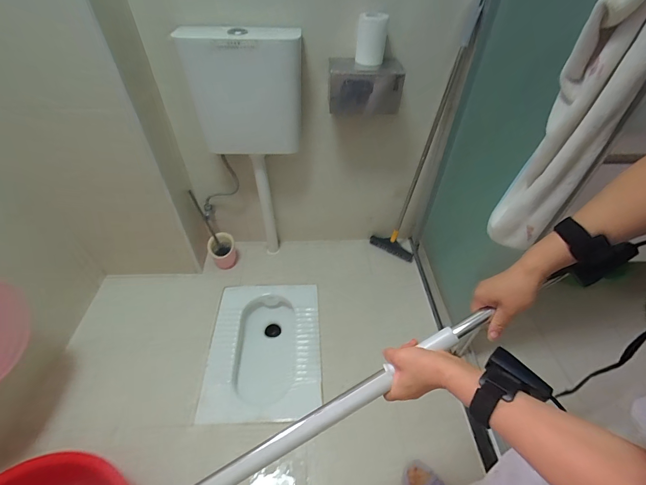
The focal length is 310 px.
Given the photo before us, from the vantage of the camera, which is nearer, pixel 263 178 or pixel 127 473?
pixel 127 473

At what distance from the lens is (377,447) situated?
3.137ft

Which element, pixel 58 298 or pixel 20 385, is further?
pixel 58 298

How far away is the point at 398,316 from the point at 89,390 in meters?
1.157

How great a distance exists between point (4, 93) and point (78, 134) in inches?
6.94

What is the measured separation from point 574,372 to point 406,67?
1019 mm

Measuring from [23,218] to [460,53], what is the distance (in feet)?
5.344

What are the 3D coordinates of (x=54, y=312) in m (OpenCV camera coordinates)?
(-1.120, 0.293, 1.277)

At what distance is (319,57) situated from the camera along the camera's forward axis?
0.968m

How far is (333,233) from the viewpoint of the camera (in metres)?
1.573

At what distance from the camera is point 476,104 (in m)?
1.131

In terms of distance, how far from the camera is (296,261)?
1515mm

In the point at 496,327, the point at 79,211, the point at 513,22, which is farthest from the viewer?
the point at 79,211

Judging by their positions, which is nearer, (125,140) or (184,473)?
(184,473)

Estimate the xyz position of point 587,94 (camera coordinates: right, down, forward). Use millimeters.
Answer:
(448, -250, 518)

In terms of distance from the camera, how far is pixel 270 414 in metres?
1.032

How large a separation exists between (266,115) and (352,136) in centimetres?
36.0

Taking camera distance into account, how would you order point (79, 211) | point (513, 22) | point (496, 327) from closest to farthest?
point (496, 327)
point (513, 22)
point (79, 211)

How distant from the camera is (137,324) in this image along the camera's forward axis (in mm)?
1186

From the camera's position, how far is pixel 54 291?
4.132 ft

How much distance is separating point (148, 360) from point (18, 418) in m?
0.384

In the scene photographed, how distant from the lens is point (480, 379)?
0.351 m

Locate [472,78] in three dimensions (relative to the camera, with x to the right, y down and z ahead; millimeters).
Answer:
(512, -561, 1048)
